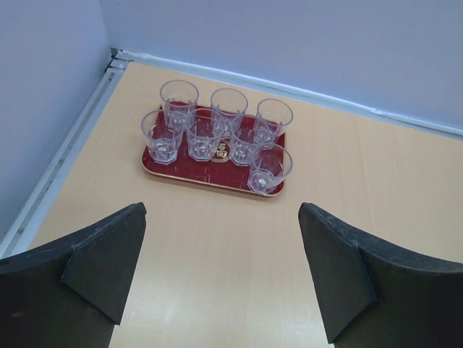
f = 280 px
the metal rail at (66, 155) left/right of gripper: left
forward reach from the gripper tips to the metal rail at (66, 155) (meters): 0.24
